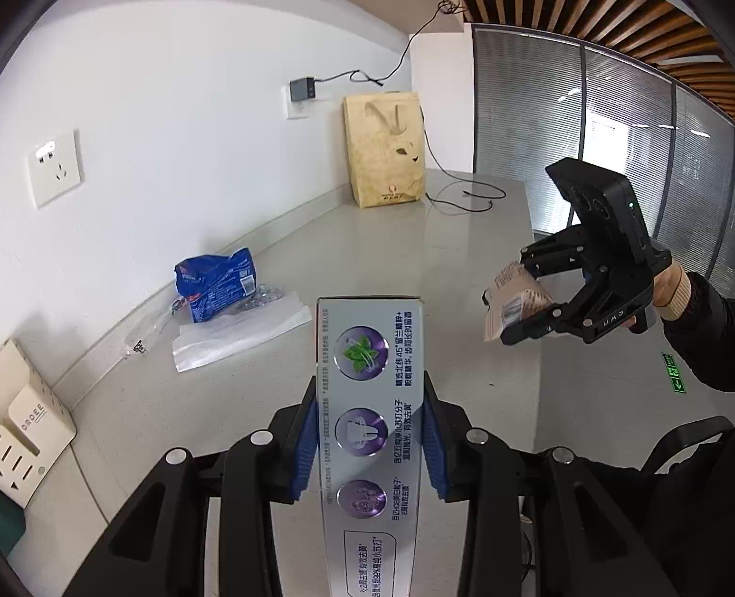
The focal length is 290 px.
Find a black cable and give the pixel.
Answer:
[469,210]

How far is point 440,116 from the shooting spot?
242.1 centimetres

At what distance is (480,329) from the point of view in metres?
0.378

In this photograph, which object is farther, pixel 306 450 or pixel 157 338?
pixel 157 338

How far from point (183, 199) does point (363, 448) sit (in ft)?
1.752

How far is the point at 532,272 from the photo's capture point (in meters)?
0.245

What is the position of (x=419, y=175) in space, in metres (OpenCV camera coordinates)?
(0.152, -0.360, 0.795)

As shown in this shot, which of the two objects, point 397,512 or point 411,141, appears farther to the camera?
point 411,141

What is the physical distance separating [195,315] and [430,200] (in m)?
0.769

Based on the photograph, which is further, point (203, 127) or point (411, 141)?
point (411, 141)

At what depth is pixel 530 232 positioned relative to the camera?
0.668 meters

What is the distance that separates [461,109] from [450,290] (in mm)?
2708

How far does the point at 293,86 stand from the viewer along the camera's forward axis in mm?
562

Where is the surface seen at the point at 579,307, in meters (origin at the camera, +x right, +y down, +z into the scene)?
(0.158, 0.006, 0.177)

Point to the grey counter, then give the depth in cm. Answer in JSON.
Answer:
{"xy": [418, 258], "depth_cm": 55.8}

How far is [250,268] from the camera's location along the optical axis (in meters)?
0.457

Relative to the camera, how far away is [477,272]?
0.507 m

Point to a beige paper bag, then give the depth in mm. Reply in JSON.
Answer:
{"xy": [387, 149], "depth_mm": 743}

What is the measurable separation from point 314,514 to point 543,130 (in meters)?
3.161

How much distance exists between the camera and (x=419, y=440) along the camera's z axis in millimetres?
93
